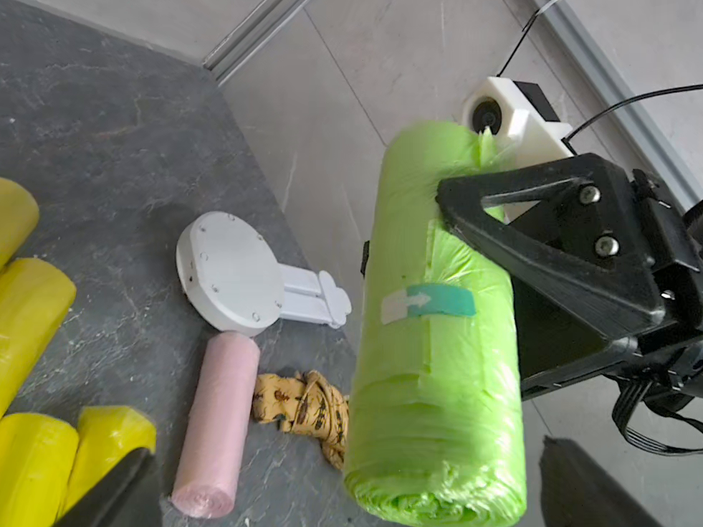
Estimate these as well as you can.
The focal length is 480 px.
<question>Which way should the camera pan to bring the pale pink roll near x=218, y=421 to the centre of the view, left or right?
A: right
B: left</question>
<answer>B: left</answer>
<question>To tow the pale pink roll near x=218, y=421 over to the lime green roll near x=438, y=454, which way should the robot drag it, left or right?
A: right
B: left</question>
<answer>A: right</answer>
